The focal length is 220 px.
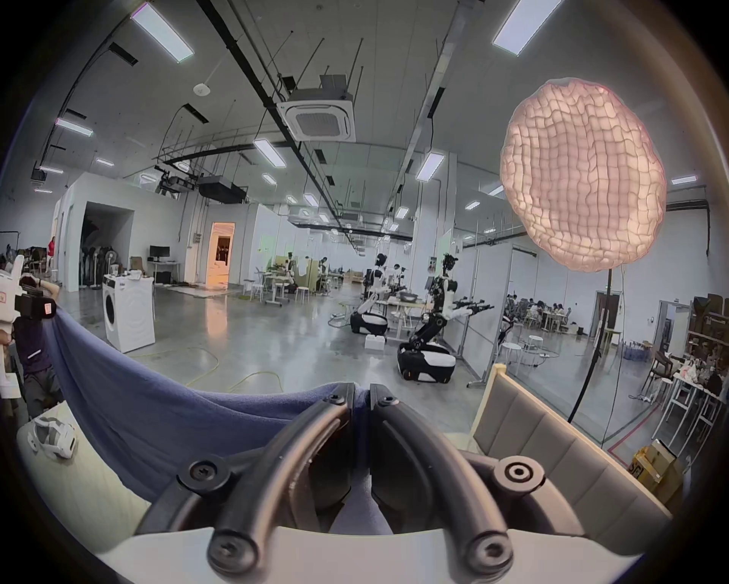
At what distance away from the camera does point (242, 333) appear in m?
3.047

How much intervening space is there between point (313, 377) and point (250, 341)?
51.48 inches

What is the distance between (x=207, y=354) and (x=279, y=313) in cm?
256.2

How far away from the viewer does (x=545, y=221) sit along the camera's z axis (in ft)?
2.380

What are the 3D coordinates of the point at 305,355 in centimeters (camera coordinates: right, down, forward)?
(-79.2, 83.8, 273.2)

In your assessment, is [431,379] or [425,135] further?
[425,135]

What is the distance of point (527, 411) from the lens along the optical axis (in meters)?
0.535

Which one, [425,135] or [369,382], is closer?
[369,382]

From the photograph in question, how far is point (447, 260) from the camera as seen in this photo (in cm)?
241.1

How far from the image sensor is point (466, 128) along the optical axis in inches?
144.81

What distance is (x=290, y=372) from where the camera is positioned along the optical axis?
2209 mm

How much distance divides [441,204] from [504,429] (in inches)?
231.76

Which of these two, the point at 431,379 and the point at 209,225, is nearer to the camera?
the point at 431,379

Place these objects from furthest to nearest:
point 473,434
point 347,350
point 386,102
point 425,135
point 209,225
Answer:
point 209,225 → point 425,135 → point 386,102 → point 347,350 → point 473,434

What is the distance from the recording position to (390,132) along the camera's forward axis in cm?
452.2

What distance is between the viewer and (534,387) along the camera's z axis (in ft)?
7.409

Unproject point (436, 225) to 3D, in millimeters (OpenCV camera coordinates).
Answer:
(1963, -1828, 5486)

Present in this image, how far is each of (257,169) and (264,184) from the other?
1.951 ft

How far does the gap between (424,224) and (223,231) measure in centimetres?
639.5

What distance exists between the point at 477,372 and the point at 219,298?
588.0 centimetres

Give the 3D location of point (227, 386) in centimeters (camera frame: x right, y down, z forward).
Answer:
(-128.1, 87.5, 162.1)

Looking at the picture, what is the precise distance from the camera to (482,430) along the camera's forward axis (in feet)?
2.473

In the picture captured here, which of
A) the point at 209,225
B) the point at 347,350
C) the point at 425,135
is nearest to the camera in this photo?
the point at 347,350
